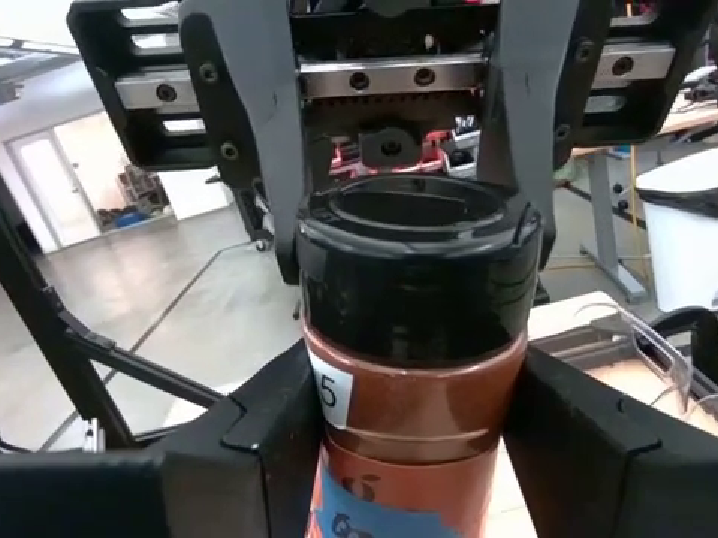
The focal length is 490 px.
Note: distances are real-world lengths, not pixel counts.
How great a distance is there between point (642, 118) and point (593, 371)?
1.753 feet

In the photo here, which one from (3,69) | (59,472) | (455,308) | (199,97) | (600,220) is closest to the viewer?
(59,472)

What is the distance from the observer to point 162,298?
4.14m

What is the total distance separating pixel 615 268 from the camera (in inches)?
97.74

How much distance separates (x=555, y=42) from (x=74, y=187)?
599.1 cm

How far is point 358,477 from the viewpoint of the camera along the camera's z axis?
8.7cm

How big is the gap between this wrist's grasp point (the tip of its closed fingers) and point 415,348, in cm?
3.4

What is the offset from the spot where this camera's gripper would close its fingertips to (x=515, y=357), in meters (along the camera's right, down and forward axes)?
(0.016, -0.004, -0.026)

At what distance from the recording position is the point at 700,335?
1.985ft

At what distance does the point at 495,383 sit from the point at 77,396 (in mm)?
701

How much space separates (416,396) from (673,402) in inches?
22.86

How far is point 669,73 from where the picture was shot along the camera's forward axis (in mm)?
148

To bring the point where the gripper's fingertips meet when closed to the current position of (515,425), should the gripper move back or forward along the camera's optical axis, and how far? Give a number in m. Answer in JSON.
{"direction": "back", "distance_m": 0.020}

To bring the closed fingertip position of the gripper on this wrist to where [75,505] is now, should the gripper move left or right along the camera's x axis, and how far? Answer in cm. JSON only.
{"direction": "left", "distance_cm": 3.2}

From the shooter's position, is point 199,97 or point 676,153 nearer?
point 199,97

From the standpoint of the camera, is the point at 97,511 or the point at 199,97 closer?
the point at 97,511

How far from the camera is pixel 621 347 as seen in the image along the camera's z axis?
2.043 feet

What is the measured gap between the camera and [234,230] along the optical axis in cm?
521.6

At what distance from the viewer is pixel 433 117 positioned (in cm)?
15.7

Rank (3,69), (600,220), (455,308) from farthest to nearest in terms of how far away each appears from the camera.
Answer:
(3,69)
(600,220)
(455,308)

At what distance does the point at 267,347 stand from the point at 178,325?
3.440ft

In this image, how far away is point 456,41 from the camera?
14.3 cm

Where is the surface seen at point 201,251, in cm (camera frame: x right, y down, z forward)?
(-163.2, -17.7, 500.5)

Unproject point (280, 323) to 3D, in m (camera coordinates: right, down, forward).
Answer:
(-0.492, 0.343, 3.040)

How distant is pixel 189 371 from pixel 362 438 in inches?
115.48

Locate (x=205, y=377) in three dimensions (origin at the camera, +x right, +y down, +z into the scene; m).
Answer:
(-0.845, 0.599, 2.660)

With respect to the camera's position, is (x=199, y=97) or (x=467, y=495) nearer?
(x=467, y=495)
